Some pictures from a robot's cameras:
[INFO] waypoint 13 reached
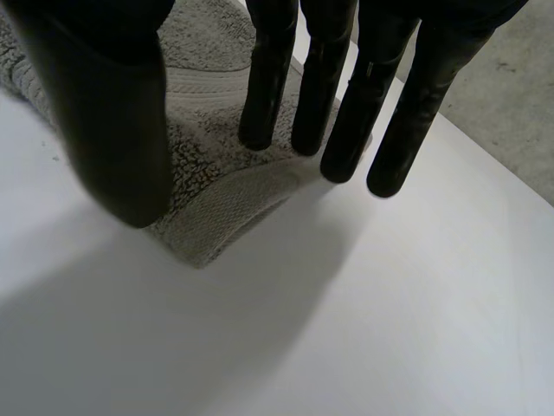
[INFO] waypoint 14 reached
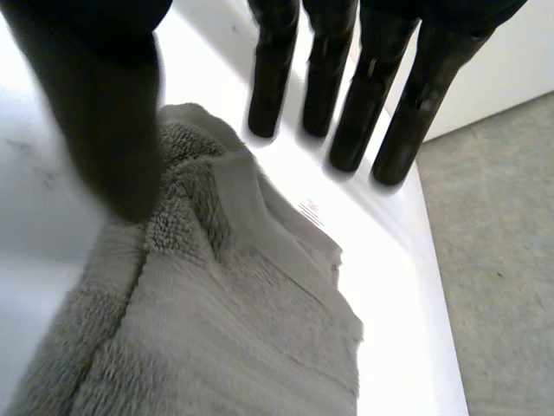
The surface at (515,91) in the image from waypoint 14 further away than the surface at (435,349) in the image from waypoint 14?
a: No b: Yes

b: Yes

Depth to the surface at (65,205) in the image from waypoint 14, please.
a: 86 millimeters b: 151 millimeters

b: 151 millimeters

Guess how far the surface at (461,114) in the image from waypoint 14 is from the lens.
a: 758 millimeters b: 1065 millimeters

a: 758 millimeters

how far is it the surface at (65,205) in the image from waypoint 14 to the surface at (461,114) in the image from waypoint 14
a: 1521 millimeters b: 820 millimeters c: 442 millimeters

b: 820 millimeters

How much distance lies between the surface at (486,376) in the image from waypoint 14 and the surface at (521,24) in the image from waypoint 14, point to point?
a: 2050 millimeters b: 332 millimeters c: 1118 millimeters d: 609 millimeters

d: 609 millimeters

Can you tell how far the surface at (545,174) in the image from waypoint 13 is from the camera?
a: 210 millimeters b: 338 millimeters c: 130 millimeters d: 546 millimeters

d: 546 millimeters

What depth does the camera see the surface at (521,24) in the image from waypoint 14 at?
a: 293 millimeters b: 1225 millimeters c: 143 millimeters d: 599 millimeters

d: 599 millimeters

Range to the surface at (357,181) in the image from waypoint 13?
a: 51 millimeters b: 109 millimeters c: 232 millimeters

c: 232 millimeters

